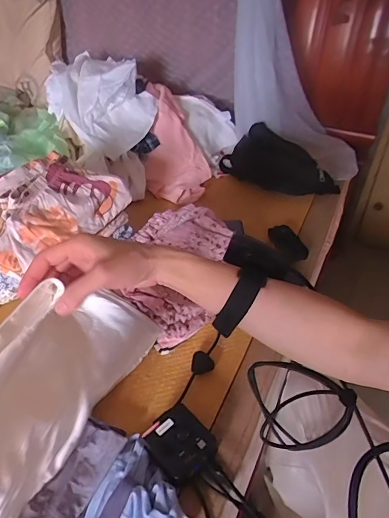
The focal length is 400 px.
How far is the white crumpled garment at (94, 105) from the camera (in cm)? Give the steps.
Endpoints: (47, 105), (157, 105)
Physical span ≈ 30.7 cm
Span in the image = 157 − 47 = 110 px
Distance from the camera = focal length × physical span / span in the image = 400 × 30.7 / 110 = 111.6 cm
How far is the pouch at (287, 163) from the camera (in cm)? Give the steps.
Endpoints: (246, 134), (338, 193)
Physical span ≈ 29.2 cm
Span in the image = √((338 − 246)² + (193 − 134)²) = 109 px
Distance from the camera = focal length × physical span / span in the image = 400 × 29.2 / 109 = 107.2 cm
